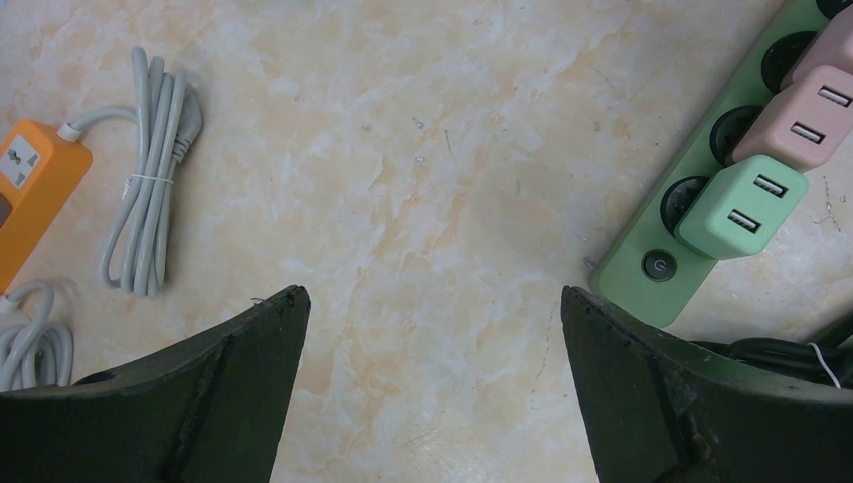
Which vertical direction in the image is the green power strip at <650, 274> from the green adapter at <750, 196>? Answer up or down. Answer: down
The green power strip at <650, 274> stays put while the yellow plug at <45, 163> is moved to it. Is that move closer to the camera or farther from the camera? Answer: closer
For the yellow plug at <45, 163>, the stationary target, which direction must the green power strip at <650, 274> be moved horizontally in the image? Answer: left
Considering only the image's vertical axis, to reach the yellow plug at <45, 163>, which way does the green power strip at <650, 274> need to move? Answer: up
